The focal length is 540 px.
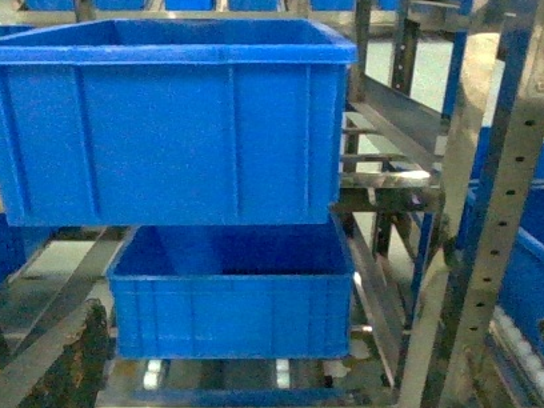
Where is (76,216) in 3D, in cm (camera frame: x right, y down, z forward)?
(-19.3, 1.3, 53.8)

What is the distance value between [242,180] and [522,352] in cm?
69.0

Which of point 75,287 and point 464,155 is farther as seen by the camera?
point 75,287

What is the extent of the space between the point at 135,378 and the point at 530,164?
791 mm

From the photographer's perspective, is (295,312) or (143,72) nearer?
(143,72)

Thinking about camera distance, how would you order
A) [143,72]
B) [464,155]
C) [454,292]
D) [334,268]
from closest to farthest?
1. [143,72]
2. [464,155]
3. [454,292]
4. [334,268]

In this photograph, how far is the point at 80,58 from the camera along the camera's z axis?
0.454 m

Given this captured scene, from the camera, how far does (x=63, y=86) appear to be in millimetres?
471

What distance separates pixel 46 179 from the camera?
0.515 m

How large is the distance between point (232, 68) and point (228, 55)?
0.046 ft

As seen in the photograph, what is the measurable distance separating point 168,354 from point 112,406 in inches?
5.34

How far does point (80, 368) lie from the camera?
0.088 m

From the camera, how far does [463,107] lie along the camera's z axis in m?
0.639

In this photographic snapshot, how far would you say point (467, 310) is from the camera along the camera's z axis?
0.862 meters

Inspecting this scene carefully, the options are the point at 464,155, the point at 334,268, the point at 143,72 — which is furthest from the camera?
the point at 334,268

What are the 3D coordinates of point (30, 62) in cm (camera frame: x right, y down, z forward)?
(-20.2, -11.9, 45.5)

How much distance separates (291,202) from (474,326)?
0.517 m

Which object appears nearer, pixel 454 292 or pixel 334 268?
pixel 454 292

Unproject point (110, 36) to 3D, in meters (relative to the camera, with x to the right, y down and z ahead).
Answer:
(-0.262, -0.272, 0.876)

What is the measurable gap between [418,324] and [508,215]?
21.4 centimetres

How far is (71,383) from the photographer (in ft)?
0.281

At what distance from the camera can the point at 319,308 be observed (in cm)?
96.8

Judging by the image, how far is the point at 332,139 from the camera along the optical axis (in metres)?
0.507
